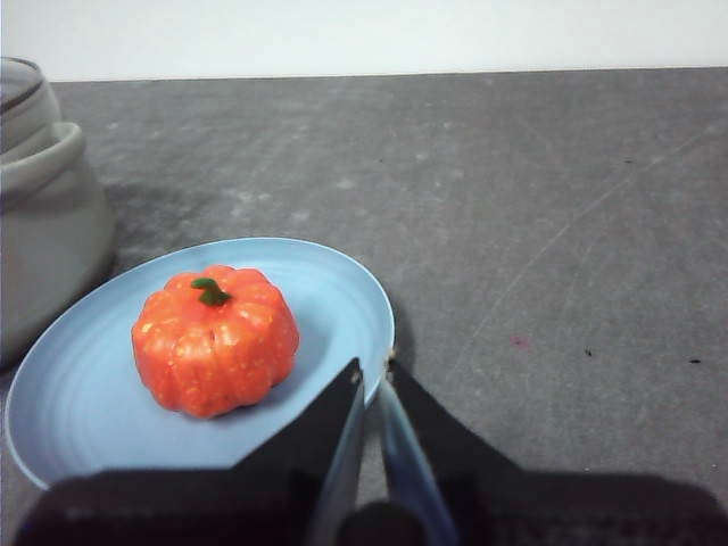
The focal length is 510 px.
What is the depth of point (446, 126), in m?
0.557
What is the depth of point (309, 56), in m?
0.747
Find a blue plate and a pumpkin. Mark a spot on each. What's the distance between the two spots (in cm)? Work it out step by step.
Blue plate: at (68, 388), depth: about 28.0 cm
Pumpkin: at (214, 339), depth: about 23.6 cm
Offset across the image: about 9.8 cm
Depth offset = 28.0 - 23.6 = 4.4 cm
Total distance = sqrt(offset across the image^2 + depth offset^2) = sqrt(9.8^2 + 4.4^2) = 10.7 cm
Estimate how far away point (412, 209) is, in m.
0.419
